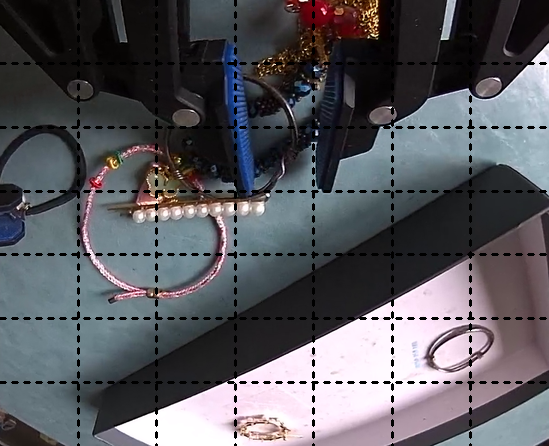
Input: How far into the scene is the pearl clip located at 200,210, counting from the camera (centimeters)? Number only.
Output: 14.0
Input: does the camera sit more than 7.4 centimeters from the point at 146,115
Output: yep
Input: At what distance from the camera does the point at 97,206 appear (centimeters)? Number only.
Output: 14.6
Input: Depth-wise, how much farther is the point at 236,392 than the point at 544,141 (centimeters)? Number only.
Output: 9.2
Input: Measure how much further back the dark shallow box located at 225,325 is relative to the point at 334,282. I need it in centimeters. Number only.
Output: 3.3
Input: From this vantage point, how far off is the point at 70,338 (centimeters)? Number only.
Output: 19.5
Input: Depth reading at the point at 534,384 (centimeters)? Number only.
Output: 17.9
